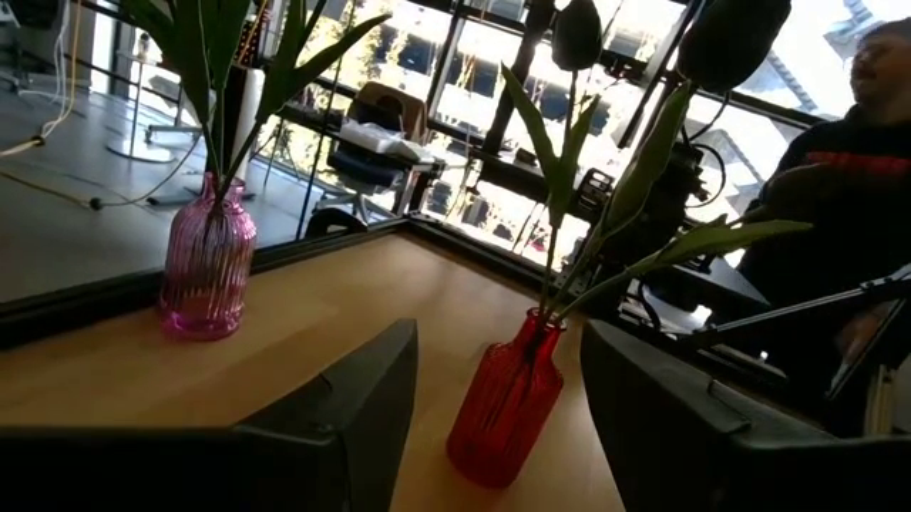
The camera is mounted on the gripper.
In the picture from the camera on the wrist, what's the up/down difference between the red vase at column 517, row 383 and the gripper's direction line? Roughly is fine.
13 centimeters down
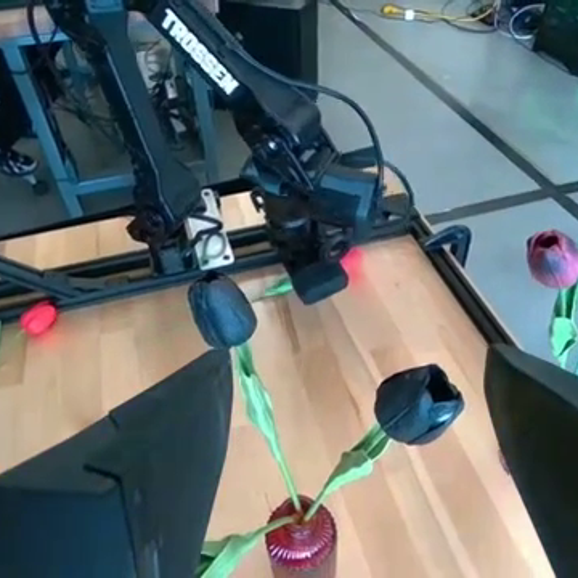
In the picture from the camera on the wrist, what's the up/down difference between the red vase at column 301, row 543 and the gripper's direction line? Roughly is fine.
27 centimeters down
